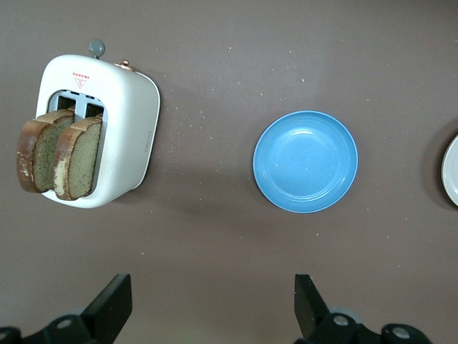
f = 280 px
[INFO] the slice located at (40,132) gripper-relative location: Left 8.7 inches; up 3.9 inches; forward 7.0 inches
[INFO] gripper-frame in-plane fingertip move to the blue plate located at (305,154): Right 6.1 inches; up 2.7 inches
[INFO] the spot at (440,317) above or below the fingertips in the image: Below
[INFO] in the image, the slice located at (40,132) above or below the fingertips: Above
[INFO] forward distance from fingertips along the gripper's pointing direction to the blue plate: 15.1 inches
